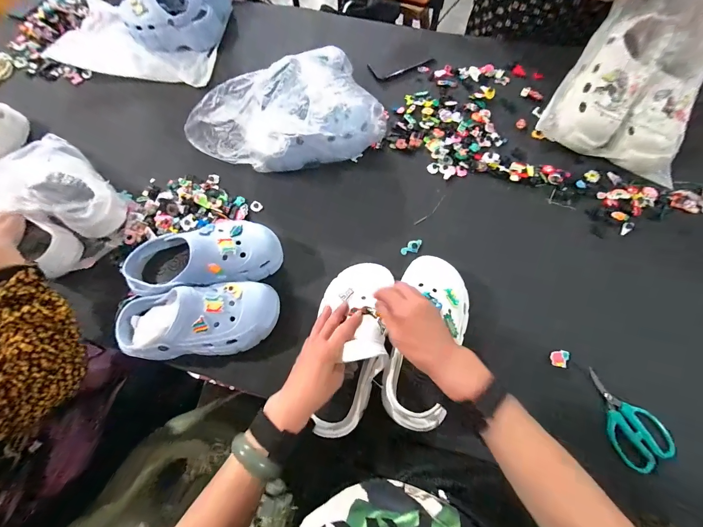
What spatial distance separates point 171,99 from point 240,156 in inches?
13.57

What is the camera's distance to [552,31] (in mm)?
738

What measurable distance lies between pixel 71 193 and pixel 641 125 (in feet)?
3.618

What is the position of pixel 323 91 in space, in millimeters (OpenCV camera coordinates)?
(-54, -337, 602)

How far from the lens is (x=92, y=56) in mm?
808

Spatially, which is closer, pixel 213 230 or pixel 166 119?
pixel 213 230

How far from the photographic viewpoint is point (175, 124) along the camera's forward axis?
831mm

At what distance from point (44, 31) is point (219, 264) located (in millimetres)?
924

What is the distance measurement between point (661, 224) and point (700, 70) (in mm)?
318

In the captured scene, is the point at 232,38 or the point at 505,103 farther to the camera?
the point at 232,38

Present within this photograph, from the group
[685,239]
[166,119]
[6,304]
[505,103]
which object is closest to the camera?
[6,304]

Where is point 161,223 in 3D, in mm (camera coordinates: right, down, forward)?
(-386, -81, 626)

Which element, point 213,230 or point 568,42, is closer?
point 213,230

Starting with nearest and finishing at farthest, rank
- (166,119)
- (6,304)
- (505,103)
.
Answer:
(6,304) → (505,103) → (166,119)

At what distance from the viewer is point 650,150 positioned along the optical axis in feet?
2.022

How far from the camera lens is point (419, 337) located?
354 mm

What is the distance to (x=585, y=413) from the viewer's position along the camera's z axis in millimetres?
497

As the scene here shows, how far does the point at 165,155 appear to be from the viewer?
848 millimetres

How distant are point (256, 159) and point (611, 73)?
0.725 metres

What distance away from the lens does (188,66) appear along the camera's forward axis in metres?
0.799

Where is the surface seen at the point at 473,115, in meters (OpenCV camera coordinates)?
(0.280, -0.340, 0.708)

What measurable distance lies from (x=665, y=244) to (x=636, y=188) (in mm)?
123

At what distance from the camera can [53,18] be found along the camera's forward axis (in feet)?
2.750
